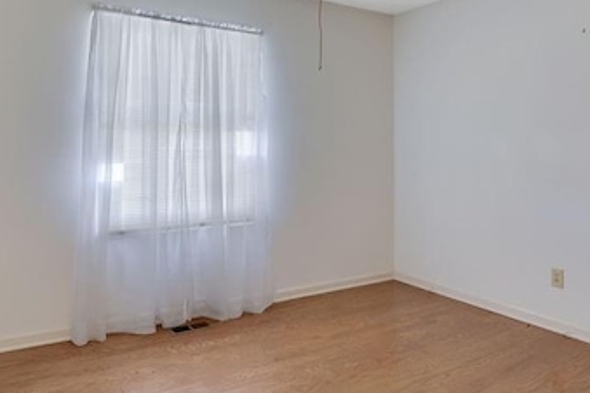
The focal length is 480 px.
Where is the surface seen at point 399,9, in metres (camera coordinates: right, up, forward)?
(0.96, 1.71, 4.20)

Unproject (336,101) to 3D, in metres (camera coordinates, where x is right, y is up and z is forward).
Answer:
(0.37, 0.84, 4.14)

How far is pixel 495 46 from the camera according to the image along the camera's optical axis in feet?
11.4

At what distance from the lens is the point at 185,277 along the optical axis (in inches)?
137

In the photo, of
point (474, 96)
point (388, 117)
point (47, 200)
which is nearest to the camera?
point (47, 200)

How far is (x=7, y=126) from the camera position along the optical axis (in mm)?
2944

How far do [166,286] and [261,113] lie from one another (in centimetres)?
140

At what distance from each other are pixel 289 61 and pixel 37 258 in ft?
7.39

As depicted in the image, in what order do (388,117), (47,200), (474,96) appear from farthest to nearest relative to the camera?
1. (388,117)
2. (474,96)
3. (47,200)

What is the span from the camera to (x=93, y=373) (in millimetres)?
2812

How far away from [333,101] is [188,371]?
2381 mm

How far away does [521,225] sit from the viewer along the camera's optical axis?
344 cm

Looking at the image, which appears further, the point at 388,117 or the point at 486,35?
the point at 388,117

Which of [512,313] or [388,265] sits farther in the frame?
[388,265]

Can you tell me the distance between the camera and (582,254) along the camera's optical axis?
121 inches

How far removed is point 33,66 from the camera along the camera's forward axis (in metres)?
2.98

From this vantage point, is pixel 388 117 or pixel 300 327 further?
pixel 388 117

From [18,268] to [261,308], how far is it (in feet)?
5.34

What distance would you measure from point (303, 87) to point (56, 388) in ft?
8.57

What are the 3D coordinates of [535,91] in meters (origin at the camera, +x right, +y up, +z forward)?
(1.68, 0.74, 3.25)

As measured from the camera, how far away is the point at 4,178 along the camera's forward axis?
117 inches

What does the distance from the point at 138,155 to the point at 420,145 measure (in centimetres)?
237

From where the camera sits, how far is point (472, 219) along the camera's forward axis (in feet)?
12.5
